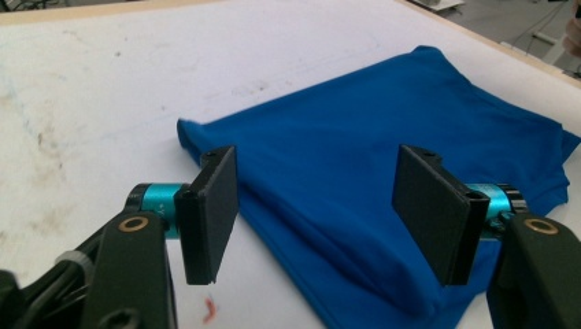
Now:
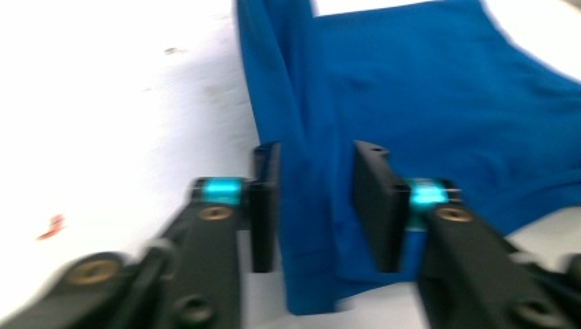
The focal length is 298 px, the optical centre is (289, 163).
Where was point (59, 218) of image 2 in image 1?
[209, 299]
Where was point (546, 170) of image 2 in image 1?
[526, 183]
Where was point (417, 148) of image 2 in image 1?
hidden
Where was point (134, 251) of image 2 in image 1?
[279, 315]
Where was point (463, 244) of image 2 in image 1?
on the gripper
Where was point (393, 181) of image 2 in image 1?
on the gripper
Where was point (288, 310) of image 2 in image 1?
out of view
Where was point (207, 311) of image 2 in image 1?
on the gripper
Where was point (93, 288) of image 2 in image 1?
on the gripper
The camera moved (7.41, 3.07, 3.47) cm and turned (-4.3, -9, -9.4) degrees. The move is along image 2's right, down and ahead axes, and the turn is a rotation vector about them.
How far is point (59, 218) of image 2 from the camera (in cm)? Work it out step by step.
Match in image 1: (209, 299)
Lens distortion: small
Corrected for the turn = (209, 299) rotated by (4.3, 9, 9.4) degrees = (241, 259)
Parallax in x = 241 − 59 = 182 px
Pixels from centre = 241 − 289 = -48 px
Depth = (focal length × move right − pixels from centre × move ahead) ÷ parallax = (298 × 7.41 − (-48) × 3.47) ÷ 182 = (2208.18 − (-166.56)) ÷ 182 = 2374.74 ÷ 182 = 13.0 cm
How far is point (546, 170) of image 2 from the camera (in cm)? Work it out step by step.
Match in image 1: (526, 183)
Lens distortion: small
Corrected for the turn = (526, 183) rotated by (4.3, 9, 9.4) degrees = (606, 210)
Parallax in x = 606 − 546 = 60 px
Pixels from centre = 606 − 289 = 317 px
Depth = (focal length × move right − pixels from centre × move ahead) ÷ parallax = (298 × 7.41 − 317 × 3.47) ÷ 60 = (2208.18 − 1099.99) ÷ 60 = 1108.19 ÷ 60 = 18.5 cm
